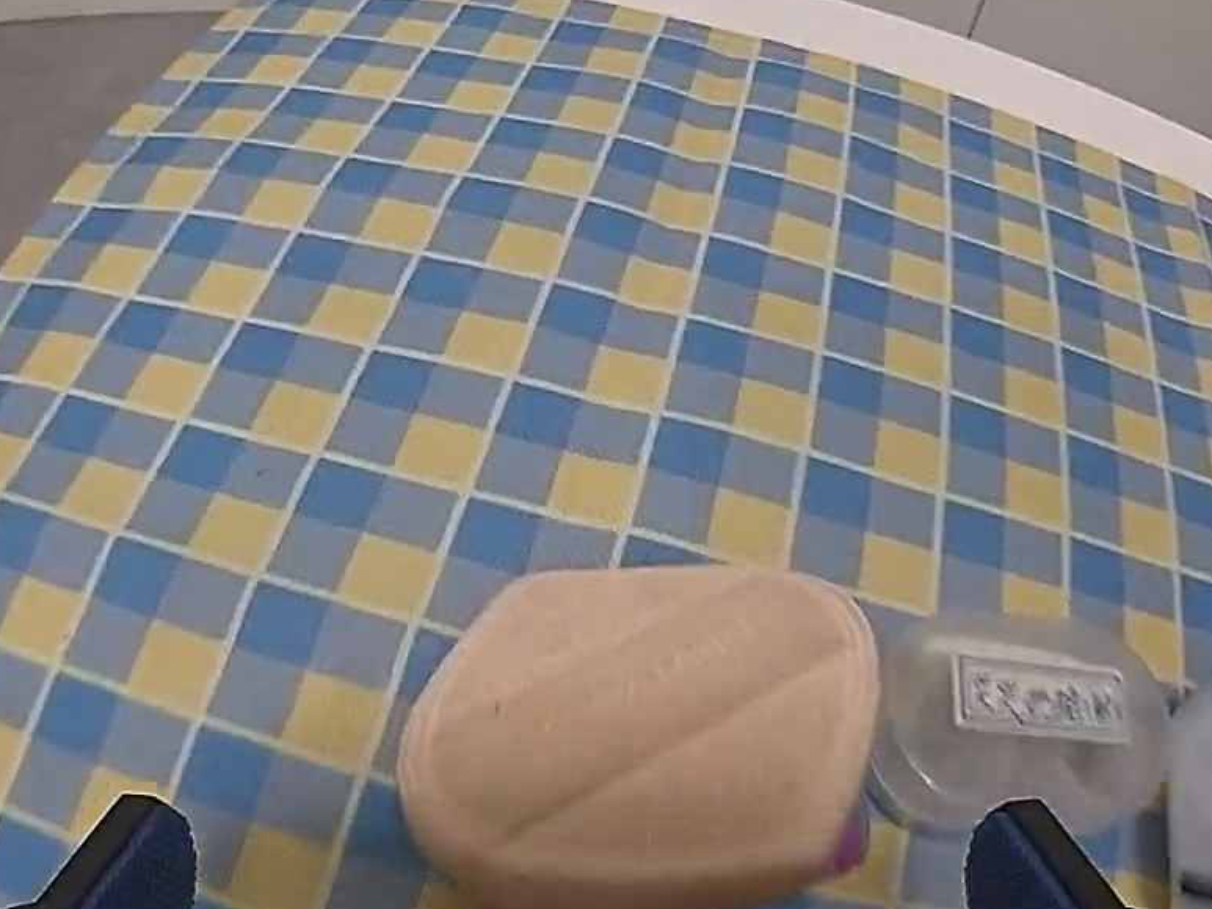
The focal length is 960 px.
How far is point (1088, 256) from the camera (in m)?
0.224
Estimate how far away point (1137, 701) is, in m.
0.146
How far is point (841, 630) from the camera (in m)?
0.130
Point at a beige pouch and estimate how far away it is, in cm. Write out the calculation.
Location: (640, 748)
Opposite edges: (399, 755), (871, 740)
Size in the image = sqrt((871 - 399)**2 + (755 - 740)**2) = 472 px
Actual size ~ 6.2 cm
Depth = focal length * actual size / size in the image = 960 * 6.2 / 472 = 12.6 cm
